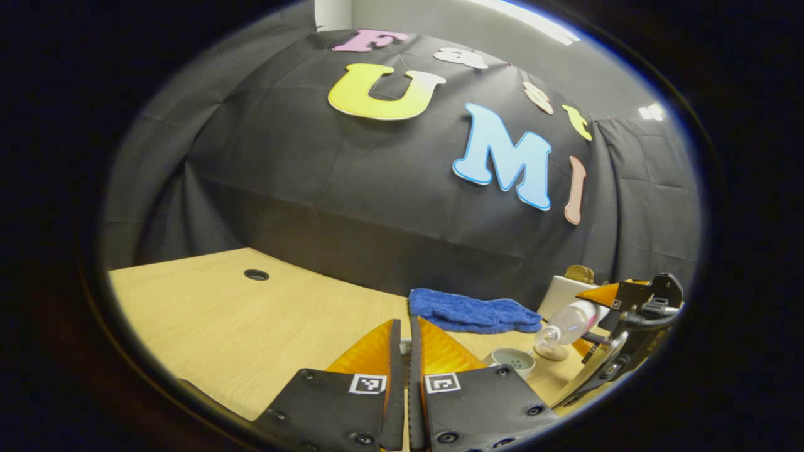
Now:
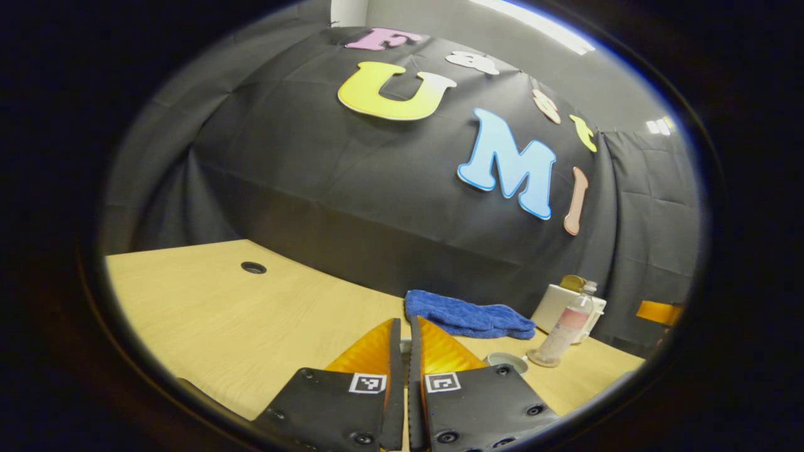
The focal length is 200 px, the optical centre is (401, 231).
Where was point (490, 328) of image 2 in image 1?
[495, 323]
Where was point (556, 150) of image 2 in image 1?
[551, 141]
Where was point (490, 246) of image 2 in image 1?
[492, 240]
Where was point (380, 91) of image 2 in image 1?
[370, 93]
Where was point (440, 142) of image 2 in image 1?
[433, 139]
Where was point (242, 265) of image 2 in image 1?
[245, 273]
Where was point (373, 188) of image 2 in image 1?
[369, 189]
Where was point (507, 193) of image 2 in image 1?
[505, 186]
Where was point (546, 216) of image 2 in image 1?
[546, 207]
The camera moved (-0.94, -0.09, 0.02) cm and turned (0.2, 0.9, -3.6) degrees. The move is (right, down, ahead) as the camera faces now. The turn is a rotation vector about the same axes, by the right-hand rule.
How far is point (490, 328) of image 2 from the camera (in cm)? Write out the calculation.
Match in image 1: (495, 323)
Lens distortion: too large to triangulate
Depth by eye ≈ 38.4 cm
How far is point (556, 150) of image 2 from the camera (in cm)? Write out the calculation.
Match in image 1: (551, 141)
Lens distortion: too large to triangulate
Depth by eye ≈ 56.5 cm
